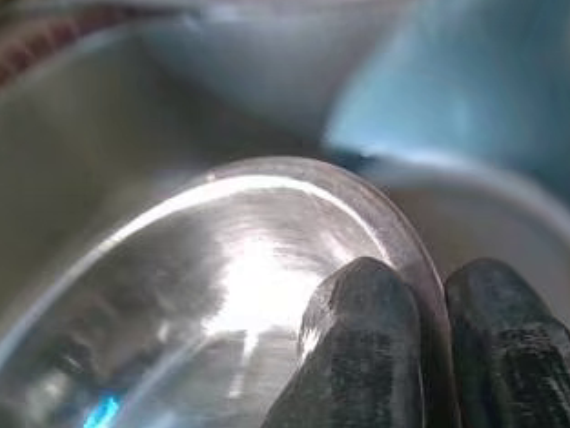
### Which is closer to where the photo was taken from, the surface at 529,339 or the surface at 259,84?
The surface at 529,339

### How far does the camera sit from the surface at 30,22 in millimetres?
Approx. 598 mm

### Guess how far the surface at 448,421 is from the lens. (in millimetres)
Approx. 78 mm

### Work out how far the surface at 177,33 is from the camera's viewpoint. (in millimetres)
Approx. 524 mm

### What's the depth to the surface at 303,39 in millimetres?
Approx. 469 mm

### Guess how far the surface at 525,121 is from the lens. (in millimetres)
Approx. 118 mm

